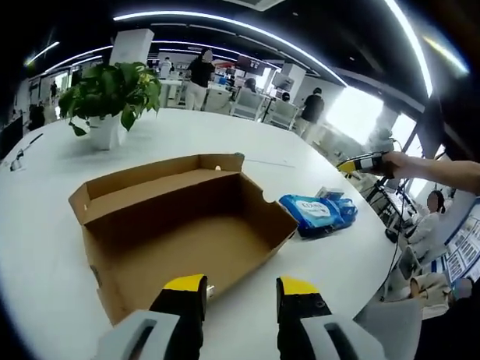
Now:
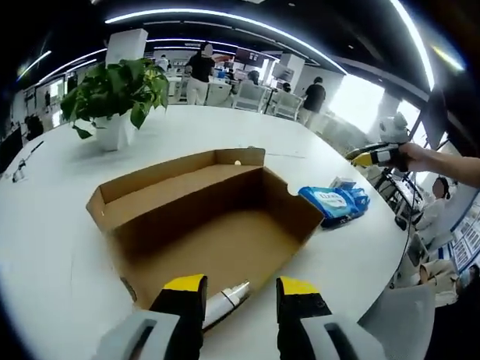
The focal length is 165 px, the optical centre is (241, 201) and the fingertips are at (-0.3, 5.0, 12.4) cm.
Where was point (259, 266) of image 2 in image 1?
[228, 271]
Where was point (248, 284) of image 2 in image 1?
[213, 287]
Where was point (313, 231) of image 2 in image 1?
[286, 240]
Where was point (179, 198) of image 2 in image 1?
[153, 197]
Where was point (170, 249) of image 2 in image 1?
[144, 249]
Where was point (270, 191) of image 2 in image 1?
[247, 197]
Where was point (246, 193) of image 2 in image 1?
[223, 198]
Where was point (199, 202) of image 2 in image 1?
[174, 205]
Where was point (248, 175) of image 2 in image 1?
[224, 180]
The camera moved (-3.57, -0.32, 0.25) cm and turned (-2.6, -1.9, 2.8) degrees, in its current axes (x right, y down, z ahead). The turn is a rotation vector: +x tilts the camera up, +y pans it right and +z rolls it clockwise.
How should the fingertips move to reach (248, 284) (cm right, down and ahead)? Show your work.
Same point in image 1: (213, 287)
Lens distortion: too large to triangulate
Depth by eye ~ 21.5 cm
Right of the camera ~ 1.0 cm
Down from the camera ~ 11.9 cm
Offset = (right, down, depth) - fingertips = (1.0, 11.9, 21.5) - (-0.3, 5.0, 12.4) = (1.3, 6.9, 9.1) cm
Between the fingers? no
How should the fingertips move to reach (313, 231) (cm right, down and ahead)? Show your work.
Same point in image 1: (286, 240)
Lens distortion: too large to triangulate
Depth by eye ~ 25.3 cm
Right of the camera ~ 12.0 cm
Down from the camera ~ 5.1 cm
Offset = (right, down, depth) - fingertips = (12.0, 5.1, 25.3) - (-0.3, 5.0, 12.4) = (12.3, 0.1, 12.9) cm
Between the fingers? no
